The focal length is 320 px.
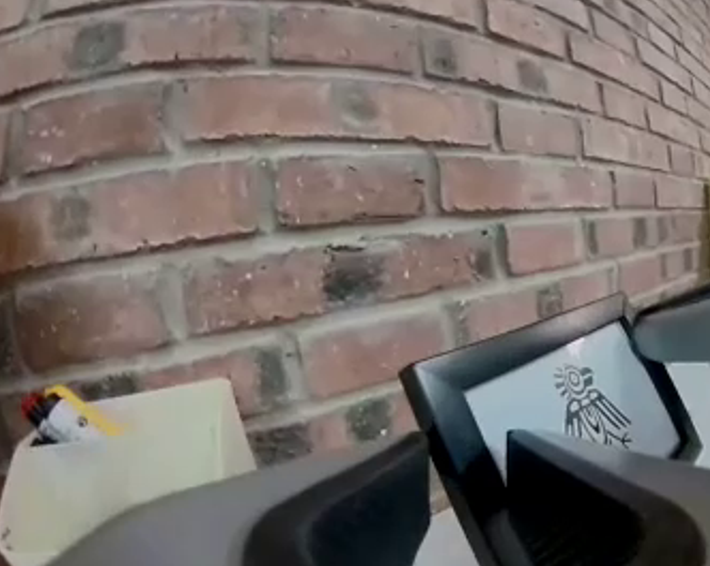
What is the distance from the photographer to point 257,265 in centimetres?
21.4

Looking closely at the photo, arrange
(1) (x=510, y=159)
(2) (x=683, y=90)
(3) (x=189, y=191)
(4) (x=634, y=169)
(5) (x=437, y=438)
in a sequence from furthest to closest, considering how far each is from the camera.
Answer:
(2) (x=683, y=90), (4) (x=634, y=169), (1) (x=510, y=159), (3) (x=189, y=191), (5) (x=437, y=438)

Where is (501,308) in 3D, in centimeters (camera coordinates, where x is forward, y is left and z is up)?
(25.8, -12.5, -2.3)

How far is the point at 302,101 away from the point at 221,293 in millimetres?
135

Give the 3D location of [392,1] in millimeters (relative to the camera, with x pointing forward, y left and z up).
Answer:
(216, -13, 229)

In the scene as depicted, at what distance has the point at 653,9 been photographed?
0.988ft

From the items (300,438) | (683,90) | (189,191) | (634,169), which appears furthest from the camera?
(683,90)

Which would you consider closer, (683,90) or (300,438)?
(300,438)

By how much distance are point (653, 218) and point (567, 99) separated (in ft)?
0.731

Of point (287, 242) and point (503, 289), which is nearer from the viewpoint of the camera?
point (287, 242)

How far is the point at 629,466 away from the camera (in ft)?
0.166

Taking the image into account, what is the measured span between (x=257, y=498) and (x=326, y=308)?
0.163 metres

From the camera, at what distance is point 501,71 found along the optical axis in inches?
9.58

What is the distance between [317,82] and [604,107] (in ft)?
1.083

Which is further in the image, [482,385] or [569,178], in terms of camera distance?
[569,178]

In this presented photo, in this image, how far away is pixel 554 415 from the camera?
10.0cm

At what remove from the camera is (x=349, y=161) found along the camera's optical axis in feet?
0.727

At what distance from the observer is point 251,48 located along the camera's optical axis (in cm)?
20.0

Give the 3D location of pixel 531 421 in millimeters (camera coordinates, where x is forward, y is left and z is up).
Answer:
(99, -60, -52)

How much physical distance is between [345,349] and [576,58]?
1.289 feet

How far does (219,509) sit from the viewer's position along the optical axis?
62 millimetres

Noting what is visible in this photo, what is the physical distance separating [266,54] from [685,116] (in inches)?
25.93

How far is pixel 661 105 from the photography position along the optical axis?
31.0 centimetres
